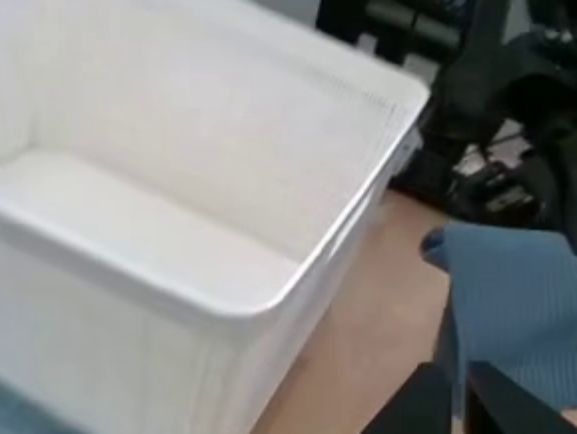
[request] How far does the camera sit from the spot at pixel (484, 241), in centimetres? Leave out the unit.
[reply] 37.1
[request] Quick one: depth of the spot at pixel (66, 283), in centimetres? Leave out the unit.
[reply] 32.1
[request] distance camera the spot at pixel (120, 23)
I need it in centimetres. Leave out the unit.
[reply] 59.1
